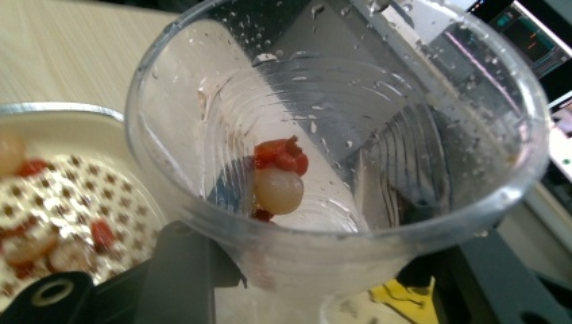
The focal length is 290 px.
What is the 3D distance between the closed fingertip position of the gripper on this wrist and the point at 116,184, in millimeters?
145

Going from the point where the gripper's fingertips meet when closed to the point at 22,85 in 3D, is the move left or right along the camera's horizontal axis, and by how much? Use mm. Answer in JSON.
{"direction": "left", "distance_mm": 285}

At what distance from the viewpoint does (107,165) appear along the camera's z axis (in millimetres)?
195

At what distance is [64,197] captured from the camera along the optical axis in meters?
0.17

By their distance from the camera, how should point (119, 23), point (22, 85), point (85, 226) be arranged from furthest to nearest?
point (119, 23) → point (22, 85) → point (85, 226)

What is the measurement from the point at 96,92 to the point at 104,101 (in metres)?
0.02

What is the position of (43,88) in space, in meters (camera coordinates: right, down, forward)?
(-0.263, -0.080, 0.316)

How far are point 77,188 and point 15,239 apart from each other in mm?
39

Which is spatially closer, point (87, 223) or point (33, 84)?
point (87, 223)

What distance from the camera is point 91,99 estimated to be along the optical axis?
0.34m

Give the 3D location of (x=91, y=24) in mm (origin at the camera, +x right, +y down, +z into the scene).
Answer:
(-270, -190, 404)

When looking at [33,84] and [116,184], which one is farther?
[33,84]

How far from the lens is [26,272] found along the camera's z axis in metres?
0.15

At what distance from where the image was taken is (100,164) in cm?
19.3

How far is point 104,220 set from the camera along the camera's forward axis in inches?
7.01

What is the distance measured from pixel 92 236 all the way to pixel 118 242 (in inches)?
0.55

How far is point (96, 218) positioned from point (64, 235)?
0.02m

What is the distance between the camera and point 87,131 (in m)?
0.19

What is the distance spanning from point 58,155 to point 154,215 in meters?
0.07

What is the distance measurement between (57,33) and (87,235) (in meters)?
0.33

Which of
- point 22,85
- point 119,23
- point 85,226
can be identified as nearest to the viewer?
point 85,226

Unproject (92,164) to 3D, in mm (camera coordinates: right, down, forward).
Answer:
(-126, 2, 190)

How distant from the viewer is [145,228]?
0.620ft

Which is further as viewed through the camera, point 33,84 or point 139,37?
point 139,37

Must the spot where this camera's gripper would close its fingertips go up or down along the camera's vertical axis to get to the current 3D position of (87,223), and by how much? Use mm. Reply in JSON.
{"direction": "down", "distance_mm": 30}

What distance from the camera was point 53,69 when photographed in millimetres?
335

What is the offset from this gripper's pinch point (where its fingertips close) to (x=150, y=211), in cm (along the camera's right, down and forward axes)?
(-10.0, 2.7, 8.4)
